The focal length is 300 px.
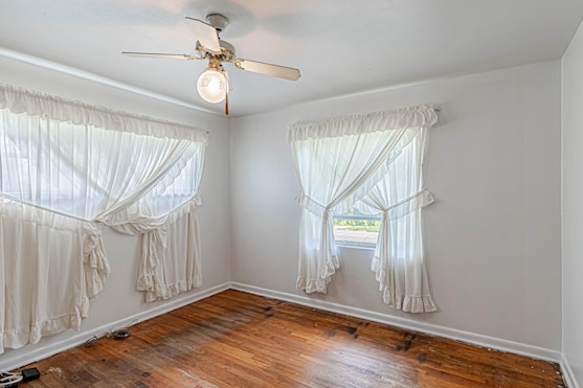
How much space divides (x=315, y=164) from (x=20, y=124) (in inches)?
105

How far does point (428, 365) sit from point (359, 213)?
1.54 metres

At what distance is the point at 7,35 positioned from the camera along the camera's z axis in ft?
6.74

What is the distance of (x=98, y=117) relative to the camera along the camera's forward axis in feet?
9.35

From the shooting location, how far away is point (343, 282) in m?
3.48

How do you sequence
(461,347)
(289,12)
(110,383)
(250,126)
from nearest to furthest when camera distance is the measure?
(289,12) < (110,383) < (461,347) < (250,126)

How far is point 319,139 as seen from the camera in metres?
3.52

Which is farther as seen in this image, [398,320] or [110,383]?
[398,320]

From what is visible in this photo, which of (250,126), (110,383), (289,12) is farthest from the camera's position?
(250,126)

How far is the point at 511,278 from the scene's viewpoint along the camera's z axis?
8.54 ft

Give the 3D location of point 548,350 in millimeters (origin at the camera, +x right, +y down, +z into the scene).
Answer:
(2097, 1278, 2476)

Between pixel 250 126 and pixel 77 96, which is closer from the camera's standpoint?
pixel 77 96

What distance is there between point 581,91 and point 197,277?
3.96 metres

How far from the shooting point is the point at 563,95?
2344mm

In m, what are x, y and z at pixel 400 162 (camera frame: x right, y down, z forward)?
(1.10, -0.32, 3.07)

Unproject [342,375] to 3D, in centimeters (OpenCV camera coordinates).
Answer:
(39, 139, 233)

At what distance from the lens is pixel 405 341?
2.84 metres

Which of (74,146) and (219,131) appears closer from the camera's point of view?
(74,146)

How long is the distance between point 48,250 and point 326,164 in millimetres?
2712

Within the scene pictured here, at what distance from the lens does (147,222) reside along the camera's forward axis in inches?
129

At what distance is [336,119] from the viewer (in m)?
3.39

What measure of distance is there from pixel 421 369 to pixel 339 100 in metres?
2.69

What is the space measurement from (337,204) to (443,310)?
4.76ft
